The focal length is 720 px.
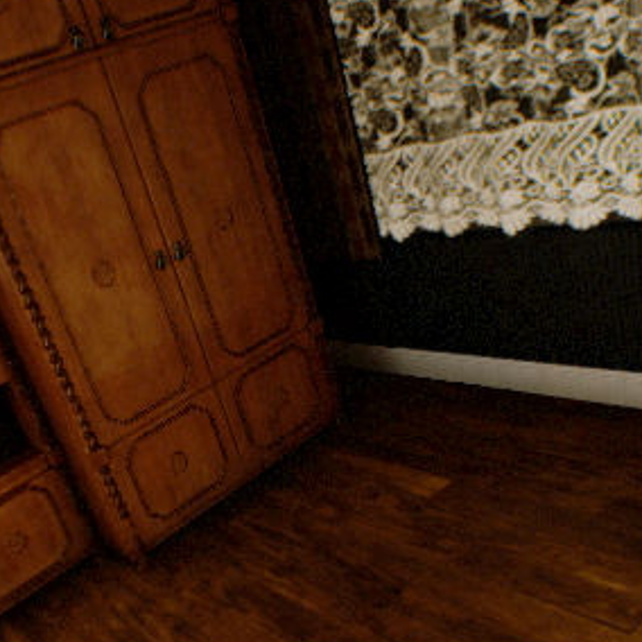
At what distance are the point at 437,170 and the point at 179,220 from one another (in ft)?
29.6

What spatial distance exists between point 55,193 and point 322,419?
5.74 feet

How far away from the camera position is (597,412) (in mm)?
3387

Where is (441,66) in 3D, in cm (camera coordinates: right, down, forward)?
(48, -108, 348)

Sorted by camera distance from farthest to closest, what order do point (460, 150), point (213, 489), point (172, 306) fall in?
point (460, 150), point (213, 489), point (172, 306)

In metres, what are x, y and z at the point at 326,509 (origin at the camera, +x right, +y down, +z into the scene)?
(0.01, 0.84, 3.14)

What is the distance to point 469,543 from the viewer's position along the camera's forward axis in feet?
8.94

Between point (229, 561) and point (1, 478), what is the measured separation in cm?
103

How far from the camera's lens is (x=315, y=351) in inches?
144

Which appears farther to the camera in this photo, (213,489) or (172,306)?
(213,489)

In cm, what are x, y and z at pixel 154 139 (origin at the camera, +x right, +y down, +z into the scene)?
(-70, -72, 298)

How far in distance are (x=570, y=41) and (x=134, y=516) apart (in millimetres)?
19911

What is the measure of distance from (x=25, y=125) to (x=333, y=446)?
2.05m

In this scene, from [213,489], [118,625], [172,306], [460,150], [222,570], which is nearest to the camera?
[118,625]

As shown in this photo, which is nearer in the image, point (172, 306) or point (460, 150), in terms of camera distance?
point (172, 306)

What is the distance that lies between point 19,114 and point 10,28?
0.28m

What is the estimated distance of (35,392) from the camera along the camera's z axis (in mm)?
2908

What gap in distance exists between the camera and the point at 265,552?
2.94m

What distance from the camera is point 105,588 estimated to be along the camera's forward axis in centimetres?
294

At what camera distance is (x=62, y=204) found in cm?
270

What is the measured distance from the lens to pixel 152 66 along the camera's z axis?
9.70 feet

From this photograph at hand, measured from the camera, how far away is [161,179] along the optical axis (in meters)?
3.01
